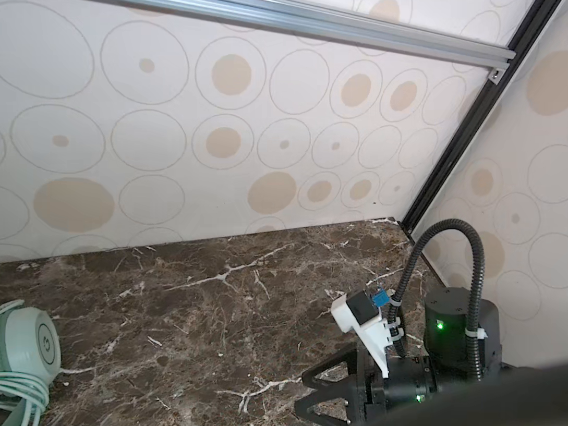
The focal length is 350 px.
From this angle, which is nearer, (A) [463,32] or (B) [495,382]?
(B) [495,382]

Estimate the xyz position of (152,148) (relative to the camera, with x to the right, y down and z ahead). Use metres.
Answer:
(-0.199, -0.090, 0.589)

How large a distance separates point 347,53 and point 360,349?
1.425ft

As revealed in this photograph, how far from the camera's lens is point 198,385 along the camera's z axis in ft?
1.765

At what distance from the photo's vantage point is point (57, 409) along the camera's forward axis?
487 millimetres

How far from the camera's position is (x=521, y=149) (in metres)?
0.680

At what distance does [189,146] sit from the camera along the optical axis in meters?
0.608

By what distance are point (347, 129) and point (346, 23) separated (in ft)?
0.669

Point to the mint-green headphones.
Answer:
(16, 340)

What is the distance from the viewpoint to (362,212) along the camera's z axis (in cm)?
88.8

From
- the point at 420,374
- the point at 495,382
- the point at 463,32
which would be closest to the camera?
the point at 495,382

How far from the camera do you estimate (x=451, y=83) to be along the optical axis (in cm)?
69.7

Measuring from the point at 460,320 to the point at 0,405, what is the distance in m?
0.561

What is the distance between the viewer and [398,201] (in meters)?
0.910

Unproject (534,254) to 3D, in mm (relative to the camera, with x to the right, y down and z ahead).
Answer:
(521, 79, 660)

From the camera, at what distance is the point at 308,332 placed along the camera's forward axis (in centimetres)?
63.7

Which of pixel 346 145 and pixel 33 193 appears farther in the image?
pixel 346 145

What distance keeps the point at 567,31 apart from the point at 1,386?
3.222ft
